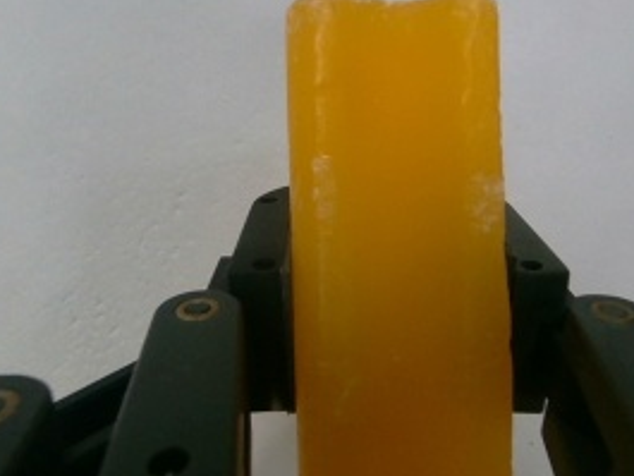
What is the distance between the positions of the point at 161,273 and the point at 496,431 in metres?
0.11

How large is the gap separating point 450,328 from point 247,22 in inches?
5.02

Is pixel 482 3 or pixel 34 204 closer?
pixel 482 3

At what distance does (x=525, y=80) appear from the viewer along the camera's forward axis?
0.526ft

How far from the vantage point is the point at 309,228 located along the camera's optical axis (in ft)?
0.26

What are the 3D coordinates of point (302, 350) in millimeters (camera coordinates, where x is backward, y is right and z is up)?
(-79, -2, -17)

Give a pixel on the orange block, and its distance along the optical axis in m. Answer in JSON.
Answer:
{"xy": [398, 271], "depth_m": 0.077}

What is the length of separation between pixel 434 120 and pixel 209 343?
1.80 inches

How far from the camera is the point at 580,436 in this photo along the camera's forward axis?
2.78 inches

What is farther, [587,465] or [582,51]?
[582,51]

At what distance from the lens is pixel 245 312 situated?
8.2cm

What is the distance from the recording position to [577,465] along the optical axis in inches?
2.71

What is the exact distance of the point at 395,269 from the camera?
0.08 m

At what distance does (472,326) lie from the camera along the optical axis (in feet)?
0.25

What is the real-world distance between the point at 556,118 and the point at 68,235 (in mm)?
156

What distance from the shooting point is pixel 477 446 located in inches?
3.03

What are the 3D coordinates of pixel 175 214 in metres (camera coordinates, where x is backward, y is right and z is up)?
(-0.162, -0.043, 0.007)
